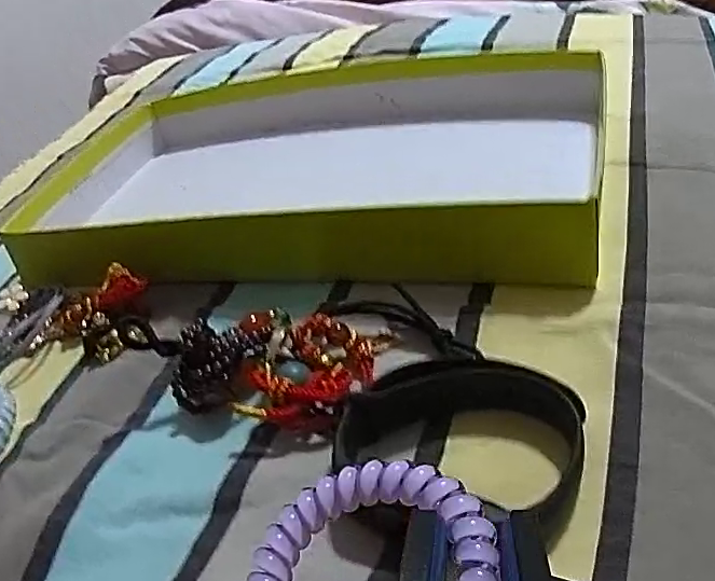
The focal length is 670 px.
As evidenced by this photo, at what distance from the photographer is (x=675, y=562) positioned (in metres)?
0.128

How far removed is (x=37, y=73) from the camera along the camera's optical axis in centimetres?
137.2

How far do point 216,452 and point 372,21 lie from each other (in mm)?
629

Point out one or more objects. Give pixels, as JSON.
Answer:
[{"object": "lilac spiral hair tie", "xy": [362, 556]}, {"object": "black band", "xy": [461, 438]}]

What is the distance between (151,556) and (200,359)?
6.2 centimetres

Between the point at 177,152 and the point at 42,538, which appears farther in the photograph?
the point at 177,152

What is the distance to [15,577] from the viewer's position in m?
0.170

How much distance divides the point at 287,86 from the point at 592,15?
0.254 metres

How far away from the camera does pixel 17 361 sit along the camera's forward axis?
0.884 feet

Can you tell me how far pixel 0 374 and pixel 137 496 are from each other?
0.417 ft

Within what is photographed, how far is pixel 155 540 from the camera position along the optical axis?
0.562ft

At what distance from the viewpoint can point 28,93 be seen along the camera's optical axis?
1.366m

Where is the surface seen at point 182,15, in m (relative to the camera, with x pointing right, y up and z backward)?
(-0.253, 0.384, -0.851)

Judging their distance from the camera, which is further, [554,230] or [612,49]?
[612,49]

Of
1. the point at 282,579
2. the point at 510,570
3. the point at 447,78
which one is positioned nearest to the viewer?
the point at 510,570

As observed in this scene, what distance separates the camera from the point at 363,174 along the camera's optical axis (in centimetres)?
31.2

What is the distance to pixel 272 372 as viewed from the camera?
19.7 cm

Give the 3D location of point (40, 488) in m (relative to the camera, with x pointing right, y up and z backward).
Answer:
(-0.109, -0.062, -0.199)
